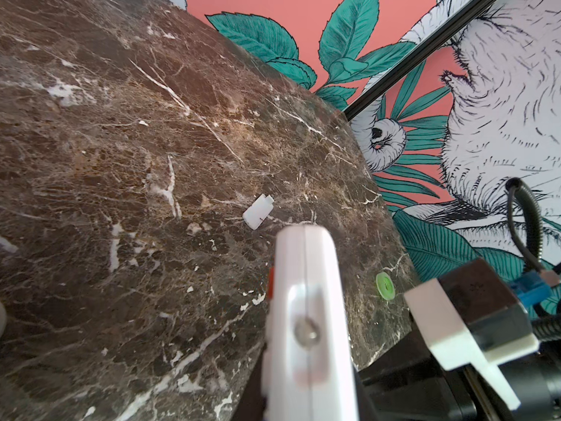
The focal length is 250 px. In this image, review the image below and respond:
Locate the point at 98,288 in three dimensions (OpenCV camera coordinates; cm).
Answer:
(-13.3, 5.4, 19.9)

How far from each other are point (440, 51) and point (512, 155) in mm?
350

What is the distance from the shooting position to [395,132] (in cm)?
77.8

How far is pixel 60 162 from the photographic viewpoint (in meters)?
0.22

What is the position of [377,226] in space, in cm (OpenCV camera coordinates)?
(24.4, 3.7, 61.0)

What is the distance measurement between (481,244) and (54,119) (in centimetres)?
83.5

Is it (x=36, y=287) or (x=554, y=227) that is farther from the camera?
(x=554, y=227)

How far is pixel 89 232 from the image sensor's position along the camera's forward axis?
0.692 ft

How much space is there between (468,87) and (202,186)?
0.76 m

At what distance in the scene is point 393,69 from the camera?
0.76m

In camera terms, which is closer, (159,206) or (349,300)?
(159,206)

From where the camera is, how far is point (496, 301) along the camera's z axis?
0.342 ft

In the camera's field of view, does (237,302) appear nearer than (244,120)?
Yes

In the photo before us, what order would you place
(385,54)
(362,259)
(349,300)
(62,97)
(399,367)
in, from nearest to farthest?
(399,367) < (62,97) < (349,300) < (362,259) < (385,54)

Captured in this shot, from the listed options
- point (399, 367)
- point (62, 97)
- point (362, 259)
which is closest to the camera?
point (399, 367)

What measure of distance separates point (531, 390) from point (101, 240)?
0.32 metres

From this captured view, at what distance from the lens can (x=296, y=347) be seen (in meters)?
0.06

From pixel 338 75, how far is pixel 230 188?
57.5cm

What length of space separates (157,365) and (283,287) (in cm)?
18.3

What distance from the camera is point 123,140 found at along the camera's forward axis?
0.26m

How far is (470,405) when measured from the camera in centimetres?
6.0

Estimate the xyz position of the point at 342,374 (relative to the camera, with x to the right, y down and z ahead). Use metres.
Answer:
(0.015, 0.037, 0.059)

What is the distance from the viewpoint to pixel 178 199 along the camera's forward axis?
274 mm
